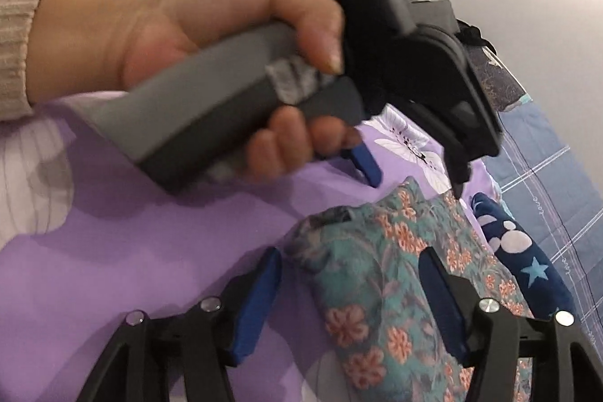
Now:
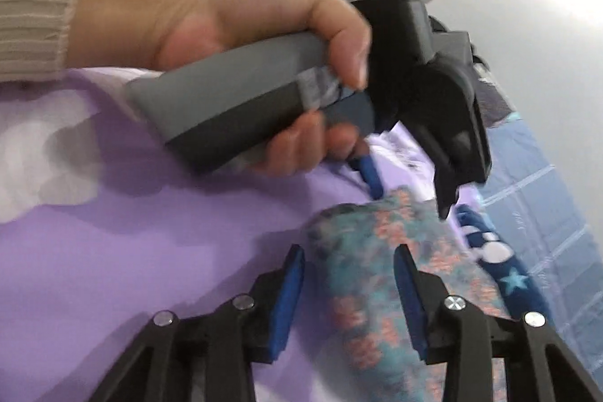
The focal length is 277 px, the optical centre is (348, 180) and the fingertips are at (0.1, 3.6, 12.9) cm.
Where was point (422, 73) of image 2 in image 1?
[405, 46]
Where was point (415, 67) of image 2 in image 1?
[395, 41]
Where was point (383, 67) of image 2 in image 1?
[361, 47]
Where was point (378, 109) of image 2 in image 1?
[364, 93]
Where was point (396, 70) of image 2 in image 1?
[375, 48]
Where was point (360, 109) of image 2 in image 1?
[345, 96]
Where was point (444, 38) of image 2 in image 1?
[424, 7]
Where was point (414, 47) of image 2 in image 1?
[391, 20]
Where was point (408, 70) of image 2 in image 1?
[388, 45]
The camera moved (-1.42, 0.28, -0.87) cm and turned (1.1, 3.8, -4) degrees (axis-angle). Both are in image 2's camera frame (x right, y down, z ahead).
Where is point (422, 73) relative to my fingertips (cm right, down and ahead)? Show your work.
Same point in image 1: (405, 46)
Lens distortion: noticeable, but triangulation still works here
Without the rotation = (405, 46) rotated by (-1.1, -3.8, 4) degrees = (394, 58)
Disparity in x = 394 − 422 = -28 px
Pixels from centre = 394 − 348 = 46 px
Depth = (focal length × move right − pixels from centre × move ahead) / disparity = (277 × (-1.42) − 46 × (-0.87)) / (-28) = (-393.34 − (-40.02)) / (-28) = -353.32 / (-28) = 12.6 cm
Right of the camera ≈ 3.6 cm
Down from the camera ≈ -5.3 cm
Offset = (right, down, depth) − fingertips = (3.6, -5.3, 12.6) − (0.1, 3.6, 12.9) = (3.5, -8.9, -0.3) cm
Between the fingers? no
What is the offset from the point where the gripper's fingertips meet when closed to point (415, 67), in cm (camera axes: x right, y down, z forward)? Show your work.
Same point in image 1: (395, 41)
Lens distortion: noticeable, but triangulation still works here
Without the rotation = (395, 41) rotated by (-1.1, -3.8, 4) degrees = (385, 52)
Disparity in x = 385 − 415 = -30 px
Pixels from centre = 385 − 348 = 37 px
Depth = (focal length × move right − pixels from centre × move ahead) / disparity = (277 × (-1.42) − 37 × (-0.87)) / (-30) = (-393.34 − (-32.19)) / (-30) = -361.15 / (-30) = 12.0 cm
Right of the camera ≈ 3.1 cm
Down from the camera ≈ -5.4 cm
Offset = (right, down, depth) − fingertips = (3.1, -5.4, 12.0) − (0.1, 3.6, 12.9) = (3.0, -9.0, -0.9) cm
Between the fingers? no
